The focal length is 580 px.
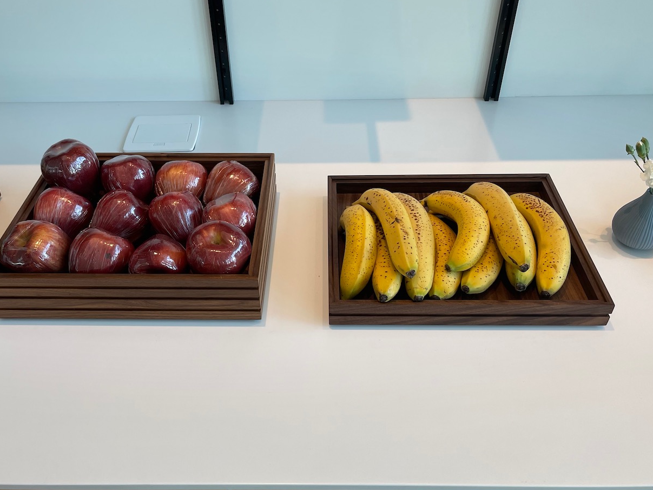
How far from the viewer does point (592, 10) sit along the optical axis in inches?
58.6

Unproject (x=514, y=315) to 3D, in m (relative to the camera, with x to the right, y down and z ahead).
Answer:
(0.28, 0.11, 0.89)

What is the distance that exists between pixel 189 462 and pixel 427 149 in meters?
0.93

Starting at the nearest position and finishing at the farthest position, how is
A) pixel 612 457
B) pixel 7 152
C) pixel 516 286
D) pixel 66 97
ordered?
pixel 612 457 < pixel 516 286 < pixel 7 152 < pixel 66 97

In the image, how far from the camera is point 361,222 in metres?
0.97

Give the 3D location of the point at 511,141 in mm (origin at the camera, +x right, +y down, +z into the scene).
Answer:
(445, -249, 1415)

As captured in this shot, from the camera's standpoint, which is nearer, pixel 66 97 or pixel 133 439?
pixel 133 439

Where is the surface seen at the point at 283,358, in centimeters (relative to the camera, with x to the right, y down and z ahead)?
(-6, 17, 85)

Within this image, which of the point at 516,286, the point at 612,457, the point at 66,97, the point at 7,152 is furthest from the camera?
the point at 66,97

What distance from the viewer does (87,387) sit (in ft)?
2.64

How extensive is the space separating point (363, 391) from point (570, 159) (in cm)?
82

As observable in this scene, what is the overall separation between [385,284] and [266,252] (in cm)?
21

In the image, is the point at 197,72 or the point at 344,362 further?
the point at 197,72

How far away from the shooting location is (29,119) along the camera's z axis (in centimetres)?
152

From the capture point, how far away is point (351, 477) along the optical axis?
0.71 m

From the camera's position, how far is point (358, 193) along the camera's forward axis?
1.13 meters

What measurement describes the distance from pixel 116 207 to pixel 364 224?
0.41 metres

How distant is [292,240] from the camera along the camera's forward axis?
107cm

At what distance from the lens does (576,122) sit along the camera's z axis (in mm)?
1496

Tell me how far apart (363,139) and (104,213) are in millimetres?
712

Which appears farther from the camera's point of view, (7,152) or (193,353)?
(7,152)

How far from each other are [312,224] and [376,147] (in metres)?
0.38

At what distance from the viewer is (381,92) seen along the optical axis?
5.33 feet
